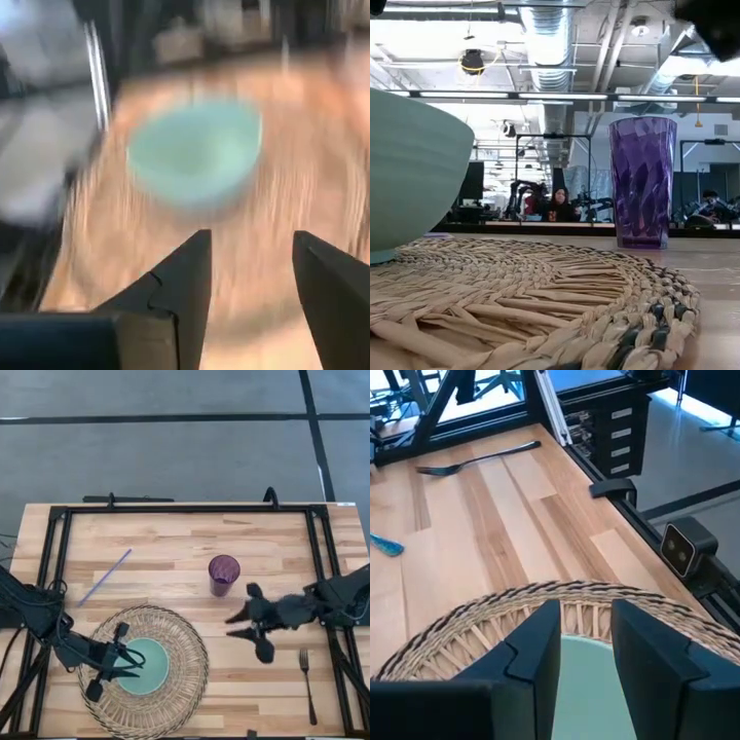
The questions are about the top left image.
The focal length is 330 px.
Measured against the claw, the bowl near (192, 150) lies left.
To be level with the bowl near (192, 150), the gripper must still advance 0.314 m.
